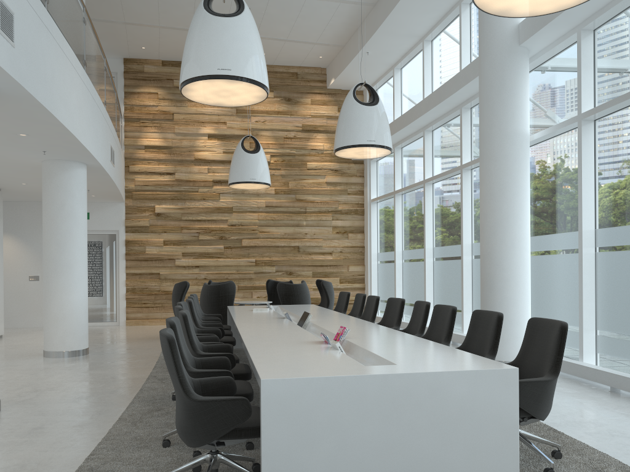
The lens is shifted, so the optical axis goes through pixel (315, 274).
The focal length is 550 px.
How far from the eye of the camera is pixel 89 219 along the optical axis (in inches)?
533

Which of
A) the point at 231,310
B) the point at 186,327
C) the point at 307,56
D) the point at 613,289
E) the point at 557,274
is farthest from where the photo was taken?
the point at 307,56

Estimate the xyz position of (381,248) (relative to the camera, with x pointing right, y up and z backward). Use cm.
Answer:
(172, 65, -1403)

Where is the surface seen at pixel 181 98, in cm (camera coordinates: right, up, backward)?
(-339, 446, -1382)

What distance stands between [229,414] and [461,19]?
357 inches

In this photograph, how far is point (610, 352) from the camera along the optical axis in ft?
20.9

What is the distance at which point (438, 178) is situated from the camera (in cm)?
1067

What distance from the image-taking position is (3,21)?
4.77 m

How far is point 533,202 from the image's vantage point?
7.89 meters

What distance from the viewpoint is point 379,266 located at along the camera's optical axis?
46.4 feet

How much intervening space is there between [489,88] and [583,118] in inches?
52.8

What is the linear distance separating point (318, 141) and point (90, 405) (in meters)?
10.4

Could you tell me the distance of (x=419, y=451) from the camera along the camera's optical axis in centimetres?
306

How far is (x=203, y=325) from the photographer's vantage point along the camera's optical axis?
24.2ft

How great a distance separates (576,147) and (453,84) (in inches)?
115

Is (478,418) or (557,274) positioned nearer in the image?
(478,418)

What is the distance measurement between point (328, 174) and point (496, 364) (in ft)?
37.9

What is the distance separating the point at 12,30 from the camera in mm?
4952

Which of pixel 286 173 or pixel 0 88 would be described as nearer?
pixel 0 88

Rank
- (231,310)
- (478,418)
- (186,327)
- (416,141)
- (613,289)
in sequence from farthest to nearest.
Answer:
1. (416,141)
2. (231,310)
3. (613,289)
4. (186,327)
5. (478,418)

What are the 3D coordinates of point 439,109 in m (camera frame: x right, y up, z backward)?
(2.29, 3.03, -10.02)

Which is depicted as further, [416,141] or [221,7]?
[416,141]

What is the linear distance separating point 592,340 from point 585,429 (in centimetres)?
247
